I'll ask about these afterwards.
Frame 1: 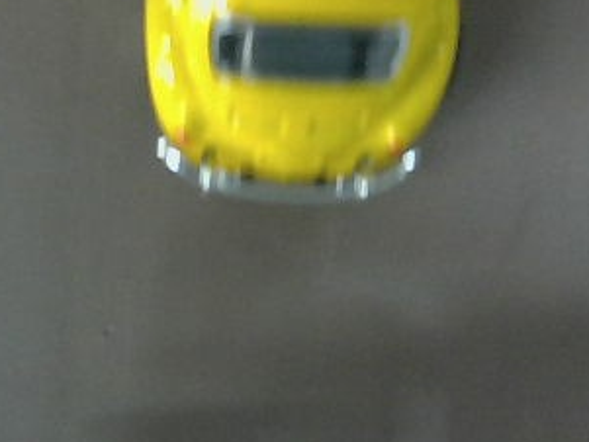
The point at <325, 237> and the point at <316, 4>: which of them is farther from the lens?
The point at <325, 237>.
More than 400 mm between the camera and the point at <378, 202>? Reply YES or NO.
NO.
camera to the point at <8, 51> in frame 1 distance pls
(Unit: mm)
154 mm.
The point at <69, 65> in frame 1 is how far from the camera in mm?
155 mm.
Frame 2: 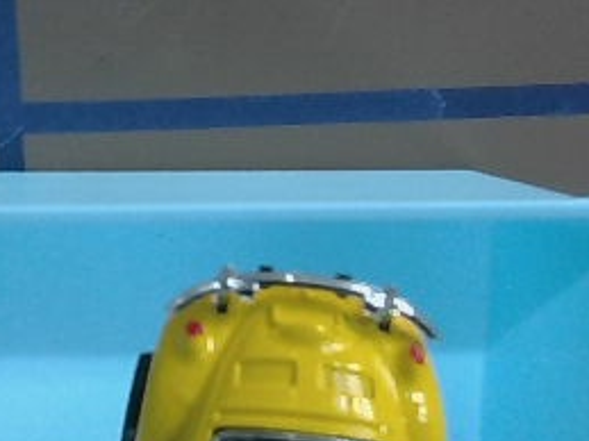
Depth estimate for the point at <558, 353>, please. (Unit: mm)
308 mm.
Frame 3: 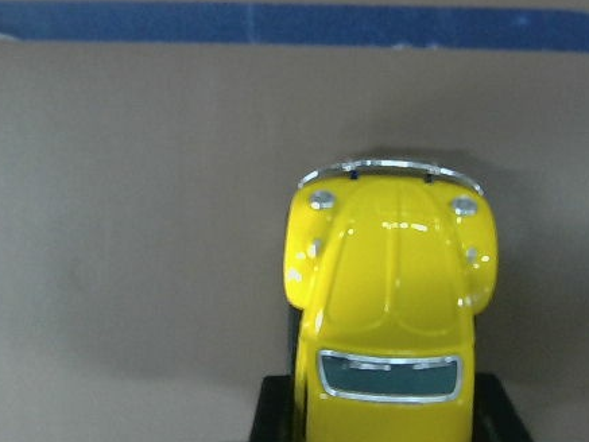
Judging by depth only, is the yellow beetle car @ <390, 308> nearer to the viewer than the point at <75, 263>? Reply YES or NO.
YES.
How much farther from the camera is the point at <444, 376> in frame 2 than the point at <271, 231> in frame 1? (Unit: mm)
193 mm.
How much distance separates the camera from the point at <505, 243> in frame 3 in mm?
159 mm.
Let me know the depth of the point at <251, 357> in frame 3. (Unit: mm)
171 mm.
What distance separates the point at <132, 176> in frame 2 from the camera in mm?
322 mm.
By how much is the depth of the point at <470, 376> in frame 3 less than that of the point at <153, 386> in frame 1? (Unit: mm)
39 mm.
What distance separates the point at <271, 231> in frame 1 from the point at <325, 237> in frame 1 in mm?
10 mm.
